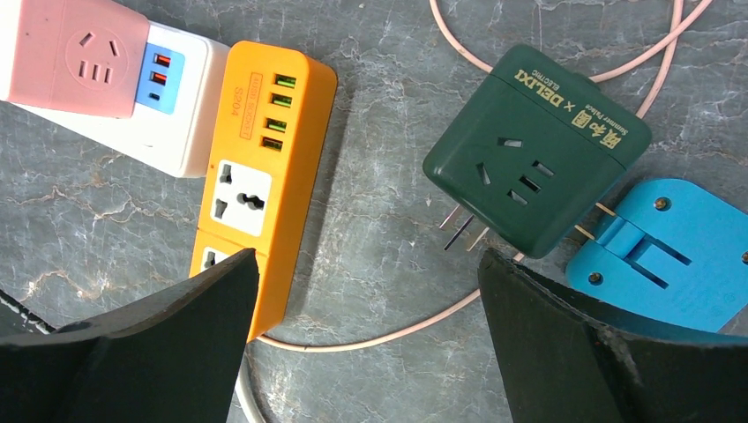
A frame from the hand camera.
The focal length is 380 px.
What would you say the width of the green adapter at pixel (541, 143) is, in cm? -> The green adapter at pixel (541, 143) is roughly 5.5 cm across.
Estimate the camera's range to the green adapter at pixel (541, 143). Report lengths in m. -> In this image, the depth of the green adapter at pixel (541, 143) is roughly 0.127 m.
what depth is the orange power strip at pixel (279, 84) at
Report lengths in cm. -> The camera sees the orange power strip at pixel (279, 84) at a depth of 18.8 cm.
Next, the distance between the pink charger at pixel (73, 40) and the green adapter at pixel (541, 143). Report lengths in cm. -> Measured point to point, the pink charger at pixel (73, 40) and the green adapter at pixel (541, 143) are 21.2 cm apart.
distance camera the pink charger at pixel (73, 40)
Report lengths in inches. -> Looking through the camera, the pink charger at pixel (73, 40) is about 7.0 in away.
